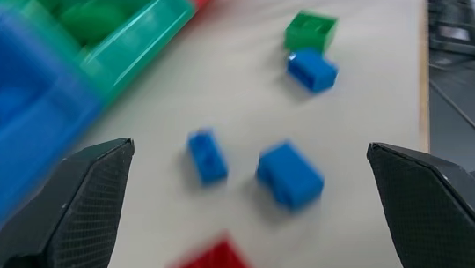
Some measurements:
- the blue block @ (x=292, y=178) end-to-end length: 0.04 m
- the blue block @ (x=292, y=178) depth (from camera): 0.18 m
